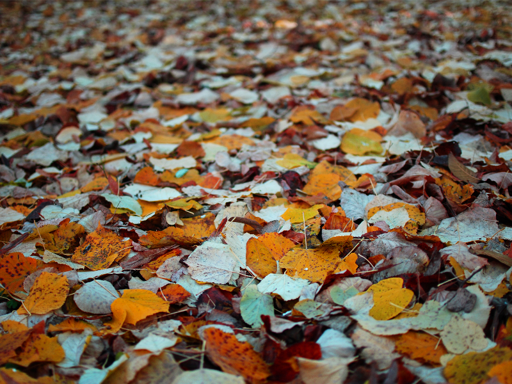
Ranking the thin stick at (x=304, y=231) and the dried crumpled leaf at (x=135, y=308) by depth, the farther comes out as the thin stick.
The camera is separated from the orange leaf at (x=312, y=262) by 18.6in.
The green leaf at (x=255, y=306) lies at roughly 17.0in from the camera.
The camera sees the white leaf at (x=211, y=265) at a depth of 18.9in.
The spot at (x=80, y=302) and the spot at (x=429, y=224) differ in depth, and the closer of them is the spot at (x=80, y=302).
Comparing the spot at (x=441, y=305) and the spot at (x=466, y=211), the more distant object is the spot at (x=466, y=211).
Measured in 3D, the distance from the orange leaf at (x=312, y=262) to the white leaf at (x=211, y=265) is 4.3in.
